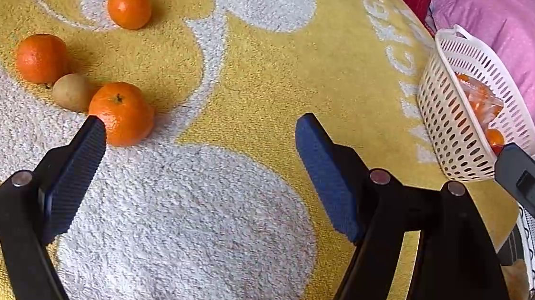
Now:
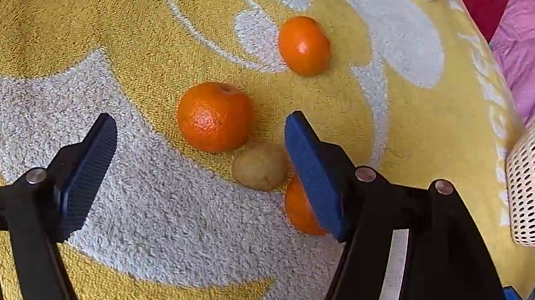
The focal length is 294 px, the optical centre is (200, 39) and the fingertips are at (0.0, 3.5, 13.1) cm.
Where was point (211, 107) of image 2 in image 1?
[29, 47]
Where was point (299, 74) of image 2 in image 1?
[128, 29]
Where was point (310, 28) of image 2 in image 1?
out of view
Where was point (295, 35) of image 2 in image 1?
out of view
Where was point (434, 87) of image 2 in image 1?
[296, 31]
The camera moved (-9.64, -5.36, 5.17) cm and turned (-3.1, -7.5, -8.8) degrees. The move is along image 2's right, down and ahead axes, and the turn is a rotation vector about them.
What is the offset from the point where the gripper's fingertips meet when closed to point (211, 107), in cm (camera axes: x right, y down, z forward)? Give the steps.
Same point in image 1: (29, 47)
Lens distortion: too large to triangulate
Estimated depth: about 13.7 cm
Right of the camera = (x - centre x) * depth / focal length = (211 - 200) * 13.7 / 294 = 0.5 cm
Down from the camera = (y - centre y) * depth / focal length = (107 - 39) * 13.7 / 294 = 3.2 cm
From the fingertips = (right, down, depth) - fingertips = (0.5, 3.2, 13.7) - (0.0, 3.5, 13.1) = (0.5, -0.3, 0.6) cm
Between the fingers? maybe
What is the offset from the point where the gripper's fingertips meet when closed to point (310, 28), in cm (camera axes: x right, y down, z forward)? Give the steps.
Same point in image 1: out of view, so can't triangulate
Estimated depth: about 18.8 cm
Right of the camera: about 7.4 cm
Down from the camera: about -0.8 cm
From the fingertips = (right, down, depth) - fingertips = (7.4, -0.8, 18.8) - (0.0, 3.5, 13.1) = (7.4, -4.3, 5.7) cm
Between the fingers? no
